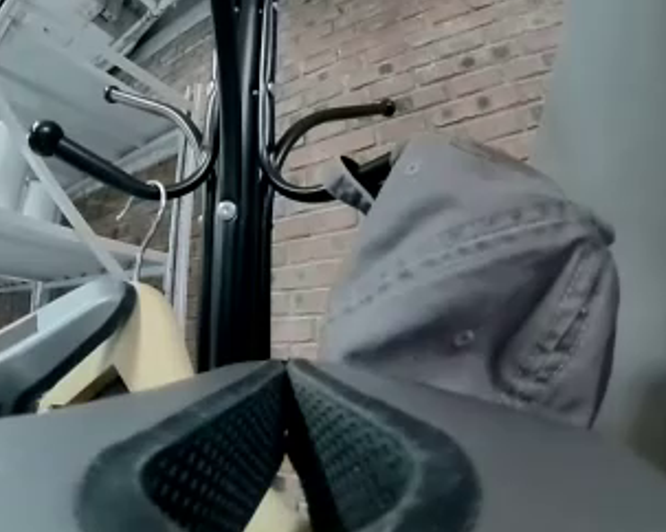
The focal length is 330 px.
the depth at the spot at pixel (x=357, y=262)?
roughly 13.2 centimetres
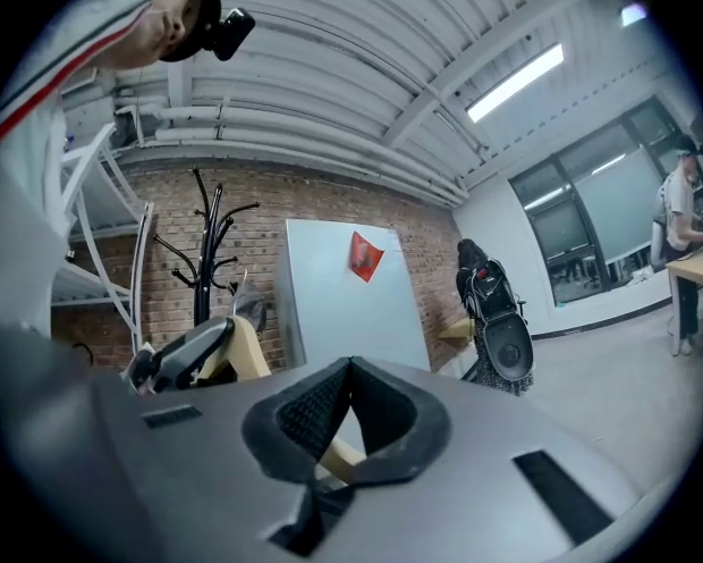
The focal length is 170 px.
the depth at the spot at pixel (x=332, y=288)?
roughly 55.2 centimetres
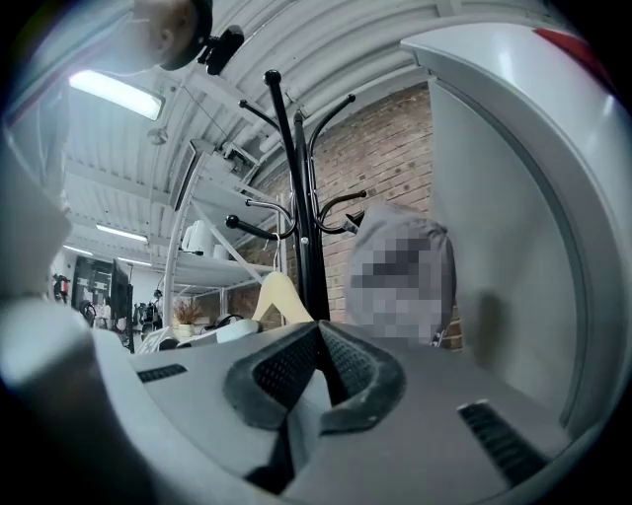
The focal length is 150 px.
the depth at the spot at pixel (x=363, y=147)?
roughly 82.6 centimetres
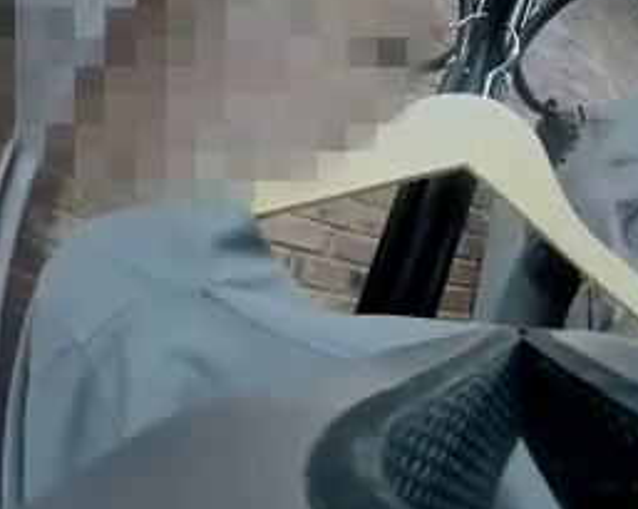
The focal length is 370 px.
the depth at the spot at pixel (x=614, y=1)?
roughly 84.3 centimetres
